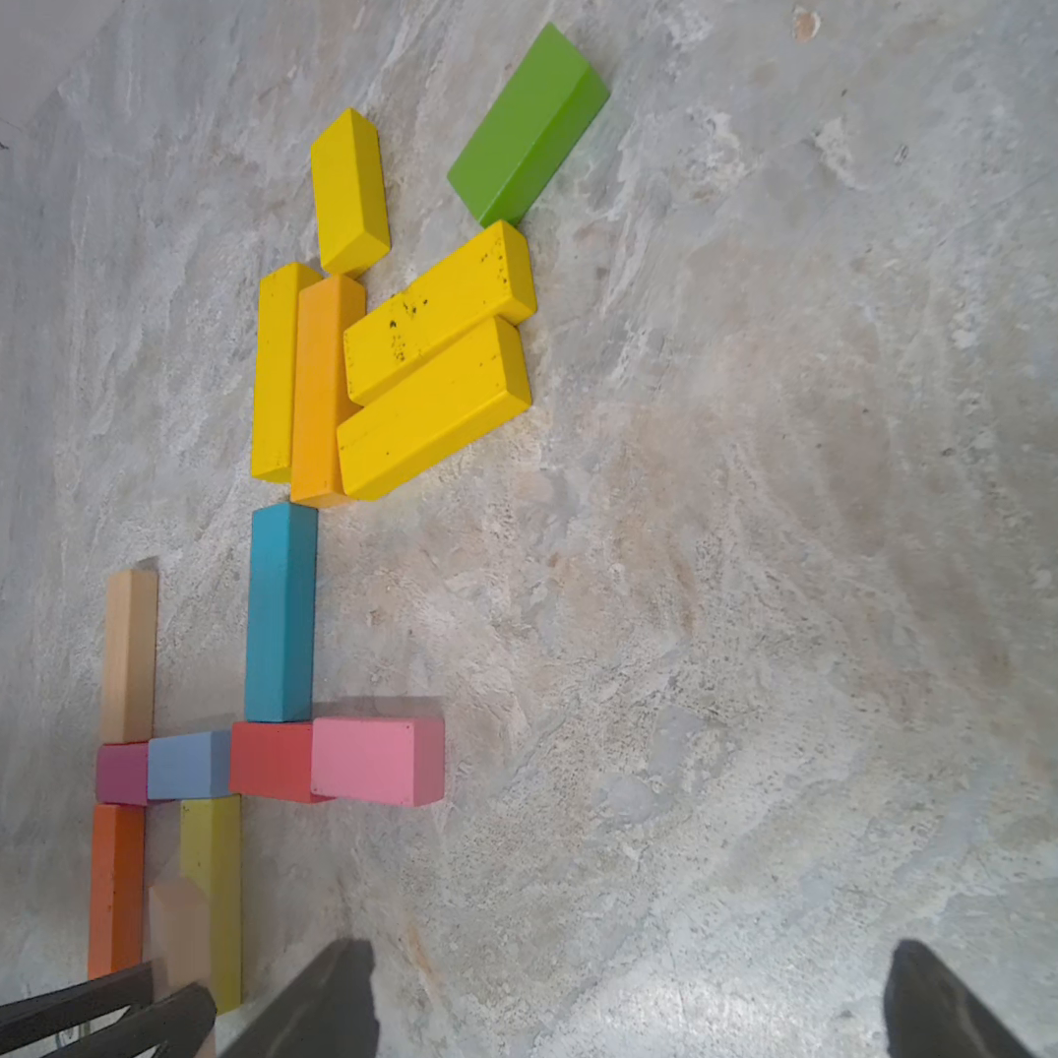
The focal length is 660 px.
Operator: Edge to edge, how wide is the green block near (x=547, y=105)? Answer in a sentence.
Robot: The span of the green block near (x=547, y=105) from edge to edge is 3.3 centimeters.
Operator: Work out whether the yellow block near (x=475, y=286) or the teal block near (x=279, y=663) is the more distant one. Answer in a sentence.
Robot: Of the yellow block near (x=475, y=286) and the teal block near (x=279, y=663), the more remote from the camera is the teal block.
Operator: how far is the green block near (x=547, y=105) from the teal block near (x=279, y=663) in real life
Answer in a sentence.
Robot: The straight-line distance between the teal block near (x=279, y=663) and the green block near (x=547, y=105) is 23.0 centimeters.
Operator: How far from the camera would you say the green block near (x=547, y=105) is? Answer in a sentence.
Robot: The green block near (x=547, y=105) is at a depth of 22.8 centimeters.
